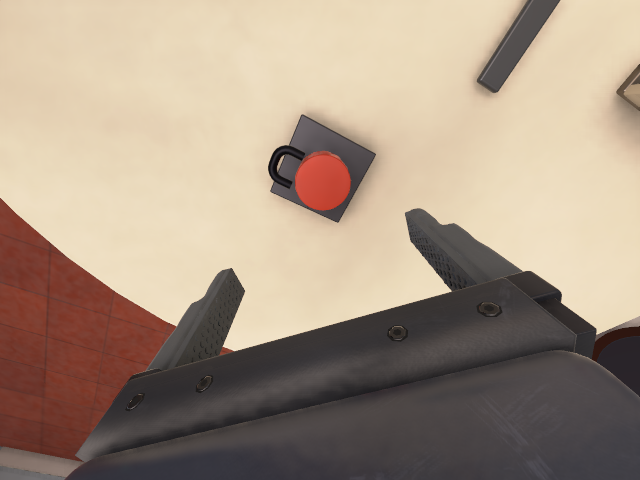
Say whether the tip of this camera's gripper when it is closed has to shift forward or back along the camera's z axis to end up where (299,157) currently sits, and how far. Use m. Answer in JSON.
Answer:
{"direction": "forward", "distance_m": 0.060}

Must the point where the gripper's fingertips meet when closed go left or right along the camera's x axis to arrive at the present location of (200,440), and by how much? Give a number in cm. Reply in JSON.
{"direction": "left", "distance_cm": 2.4}

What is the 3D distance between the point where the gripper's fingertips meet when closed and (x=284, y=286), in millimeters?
222

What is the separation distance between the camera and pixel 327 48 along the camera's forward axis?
245 millimetres

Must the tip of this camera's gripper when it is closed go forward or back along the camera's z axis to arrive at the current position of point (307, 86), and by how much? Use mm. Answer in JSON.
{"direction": "forward", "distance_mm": 102}

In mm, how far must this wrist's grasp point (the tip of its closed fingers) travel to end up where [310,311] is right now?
250

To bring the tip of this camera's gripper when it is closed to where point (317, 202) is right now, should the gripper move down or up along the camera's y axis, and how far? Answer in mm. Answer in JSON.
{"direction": "up", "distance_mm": 45}

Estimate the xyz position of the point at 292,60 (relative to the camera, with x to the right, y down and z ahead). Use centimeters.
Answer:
(-2.7, -17.9, 24.8)

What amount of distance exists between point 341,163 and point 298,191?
1.85 inches

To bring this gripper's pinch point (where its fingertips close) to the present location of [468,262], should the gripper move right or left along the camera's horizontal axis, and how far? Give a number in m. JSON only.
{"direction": "right", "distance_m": 0.054}

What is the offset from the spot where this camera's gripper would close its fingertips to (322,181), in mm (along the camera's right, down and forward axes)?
(3, -63, 74)

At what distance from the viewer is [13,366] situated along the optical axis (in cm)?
149.5

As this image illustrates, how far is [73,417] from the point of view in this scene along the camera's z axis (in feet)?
5.628

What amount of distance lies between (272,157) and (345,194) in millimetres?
74

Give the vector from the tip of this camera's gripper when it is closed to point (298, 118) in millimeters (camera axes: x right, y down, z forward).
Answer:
(-23, -141, 115)

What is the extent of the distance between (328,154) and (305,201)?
0.157 ft

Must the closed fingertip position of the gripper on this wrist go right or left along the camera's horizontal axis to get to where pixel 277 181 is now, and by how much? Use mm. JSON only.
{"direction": "left", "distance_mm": 38}

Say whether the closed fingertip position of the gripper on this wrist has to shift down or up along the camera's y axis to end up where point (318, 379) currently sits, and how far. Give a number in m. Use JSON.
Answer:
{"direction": "down", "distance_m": 0.021}

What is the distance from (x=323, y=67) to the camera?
251mm

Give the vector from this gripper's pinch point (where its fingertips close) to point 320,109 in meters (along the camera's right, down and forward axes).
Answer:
(0.001, -0.149, 0.111)
